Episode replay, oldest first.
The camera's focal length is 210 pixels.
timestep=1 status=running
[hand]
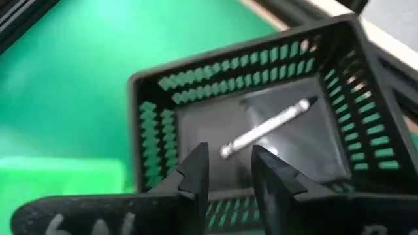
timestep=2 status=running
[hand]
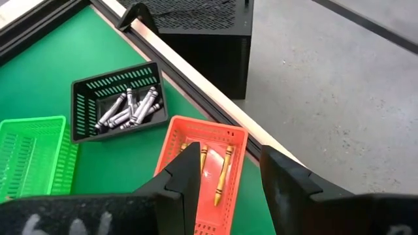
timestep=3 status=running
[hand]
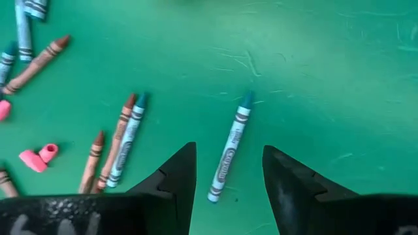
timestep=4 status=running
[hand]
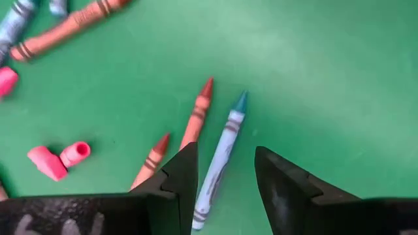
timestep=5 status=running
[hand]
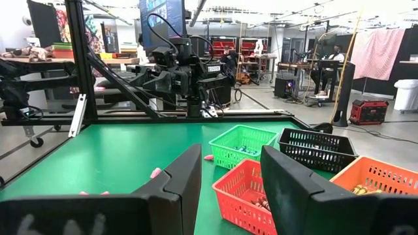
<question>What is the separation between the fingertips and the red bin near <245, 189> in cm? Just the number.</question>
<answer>34.9</answer>
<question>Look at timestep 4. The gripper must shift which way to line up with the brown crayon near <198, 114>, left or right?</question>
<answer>left</answer>
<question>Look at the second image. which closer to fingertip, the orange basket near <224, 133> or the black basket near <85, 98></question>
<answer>orange basket</answer>
